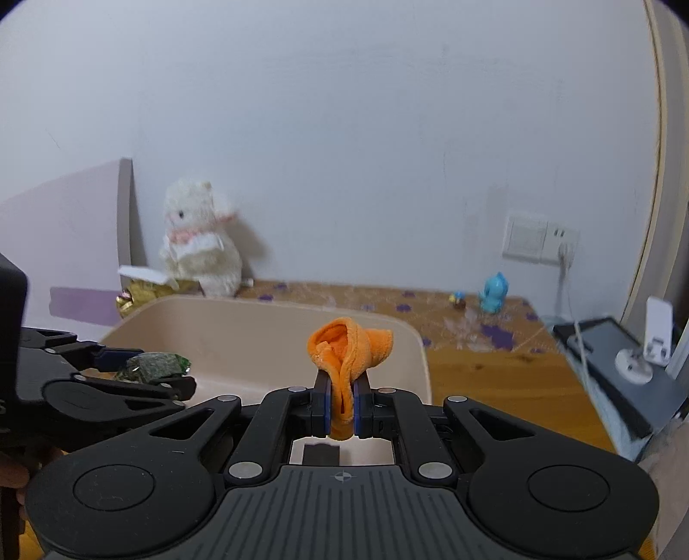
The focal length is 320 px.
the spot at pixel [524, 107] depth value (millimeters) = 426
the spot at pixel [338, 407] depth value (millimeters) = 117
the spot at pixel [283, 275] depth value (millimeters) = 642
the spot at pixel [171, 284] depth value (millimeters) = 444
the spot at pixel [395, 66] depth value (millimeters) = 430
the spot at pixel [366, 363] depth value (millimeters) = 129
